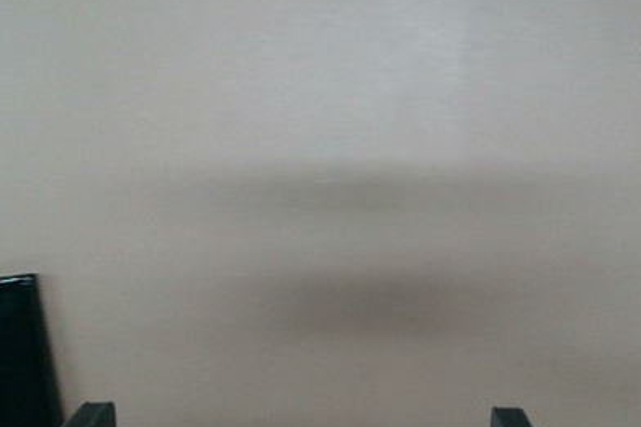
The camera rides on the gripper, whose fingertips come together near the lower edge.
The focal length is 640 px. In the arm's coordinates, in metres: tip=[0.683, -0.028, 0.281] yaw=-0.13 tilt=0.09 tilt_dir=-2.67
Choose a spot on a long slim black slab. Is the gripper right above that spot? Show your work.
Long slim black slab: at (0, 372)
Where the gripper would land: (361, 211)
Error right in the image ≈ -0.274 m
Error up in the image ≈ -0.120 m
Image right, in the arm's axes = (cos(yaw), sin(yaw)) = (cos(-0.13), sin(-0.13)) = (0.992, -0.130)
Image up, in the arm's axes = (-sin(yaw), cos(yaw)) = (0.130, 0.992)
Move = error right × image right + error up × image up = -0.274 × (0.992, -0.130) + (-0.120) × (0.130, 0.992) = (-0.287, -0.083) m
Target = tip + move = (0.683, -0.028) + (-0.287, -0.083) = (0.396, -0.111) m
Distance to move = √((-0.287)² + (-0.083)²) = 0.299 m
Lined up (within 0.02 m)? 0.299 ≥ 0.02, so no
